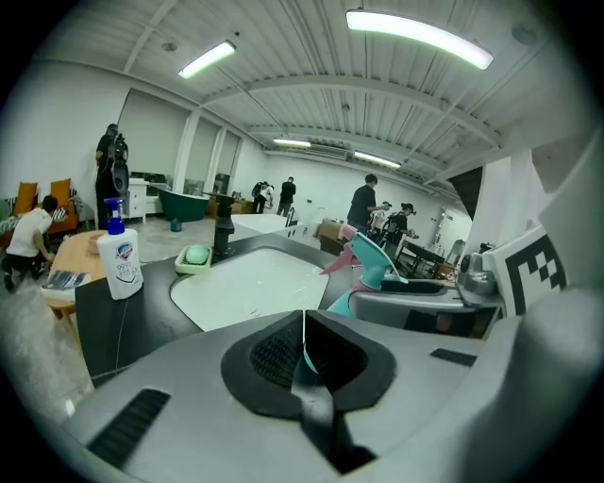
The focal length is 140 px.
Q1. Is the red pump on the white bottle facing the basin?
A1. The pump on the white bottle is blue, not red.

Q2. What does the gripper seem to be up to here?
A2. It seems to be working at a sink or washbasin setup, but the exact task isn't clear from this frame.

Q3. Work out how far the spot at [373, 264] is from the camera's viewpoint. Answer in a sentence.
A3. The spot at [373, 264] appears at a camera distance of 0.5 feet.

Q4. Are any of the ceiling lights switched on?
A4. Yes, several long ceiling lights are lit.

